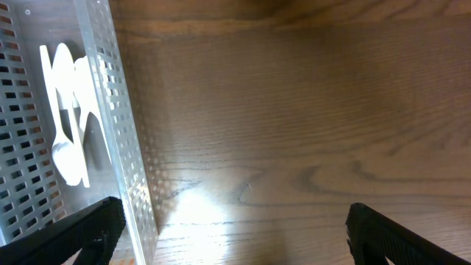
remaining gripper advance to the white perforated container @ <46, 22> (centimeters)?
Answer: It's 22.4 centimeters.
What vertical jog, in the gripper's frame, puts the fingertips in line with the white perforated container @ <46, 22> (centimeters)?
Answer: It's 7.2 centimeters up in the gripper's frame.
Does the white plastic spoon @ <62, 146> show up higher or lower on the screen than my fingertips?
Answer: The white plastic spoon @ <62, 146> is higher in the camera image.
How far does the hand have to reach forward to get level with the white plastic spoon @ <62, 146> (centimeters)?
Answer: 17.6 centimeters along the approach axis.
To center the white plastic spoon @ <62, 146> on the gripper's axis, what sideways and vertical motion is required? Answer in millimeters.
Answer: You'd move 204 millimeters to the left and 62 millimeters down.
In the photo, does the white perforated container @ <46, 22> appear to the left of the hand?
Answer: Yes
